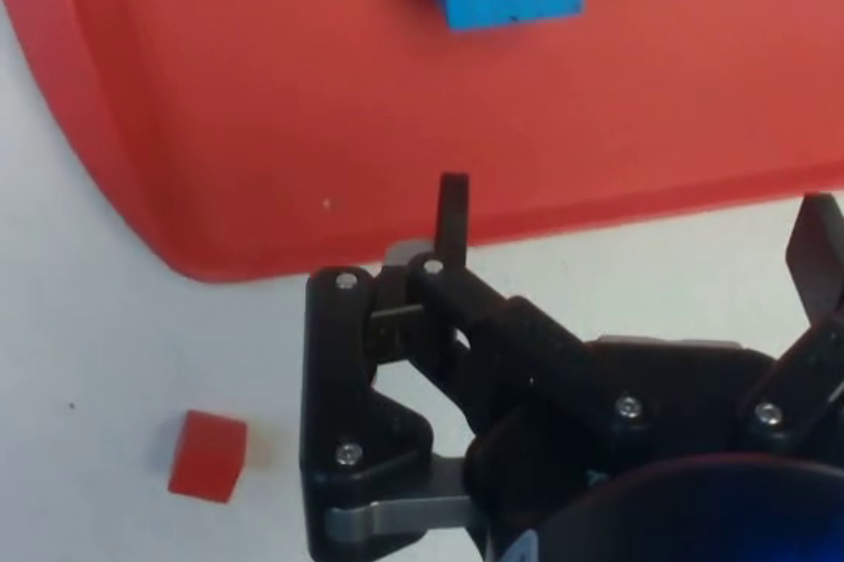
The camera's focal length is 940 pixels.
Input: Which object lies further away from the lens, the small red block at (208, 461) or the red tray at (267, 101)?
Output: the small red block
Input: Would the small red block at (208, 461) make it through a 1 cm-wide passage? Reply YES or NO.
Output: NO
